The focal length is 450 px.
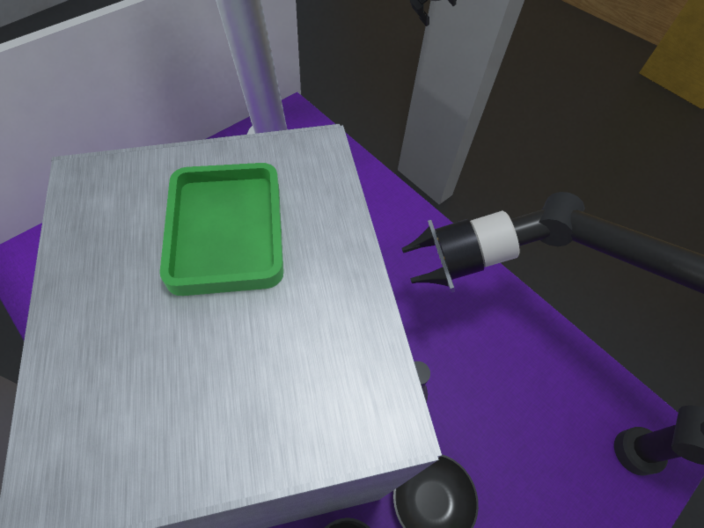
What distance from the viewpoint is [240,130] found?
1.099 m

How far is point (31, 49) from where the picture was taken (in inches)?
28.14

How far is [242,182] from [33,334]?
22.4 cm

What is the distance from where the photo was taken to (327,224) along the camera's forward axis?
44.2 cm

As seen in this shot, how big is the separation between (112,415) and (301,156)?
0.987 feet

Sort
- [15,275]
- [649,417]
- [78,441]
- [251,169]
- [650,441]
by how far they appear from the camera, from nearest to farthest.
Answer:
1. [78,441]
2. [251,169]
3. [650,441]
4. [649,417]
5. [15,275]

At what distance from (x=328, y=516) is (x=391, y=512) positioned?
0.096m

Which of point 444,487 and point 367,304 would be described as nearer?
point 367,304

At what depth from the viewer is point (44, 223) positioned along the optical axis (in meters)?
0.426

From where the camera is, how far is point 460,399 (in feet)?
2.589

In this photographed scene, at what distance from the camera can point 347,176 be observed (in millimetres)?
476

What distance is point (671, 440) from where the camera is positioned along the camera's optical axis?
0.648 meters

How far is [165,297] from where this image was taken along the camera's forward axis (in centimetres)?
39.3

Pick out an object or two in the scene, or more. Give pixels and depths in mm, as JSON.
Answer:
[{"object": "bowl", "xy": [437, 497], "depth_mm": 704}, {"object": "tray", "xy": [222, 230], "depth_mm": 429}]

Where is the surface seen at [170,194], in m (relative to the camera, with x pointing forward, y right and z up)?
(0.428, -0.172, 0.065)

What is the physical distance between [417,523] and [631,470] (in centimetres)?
36.1

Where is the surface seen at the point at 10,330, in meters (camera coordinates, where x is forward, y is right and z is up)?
(1.683, -1.273, -0.247)

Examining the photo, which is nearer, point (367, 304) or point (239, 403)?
point (239, 403)
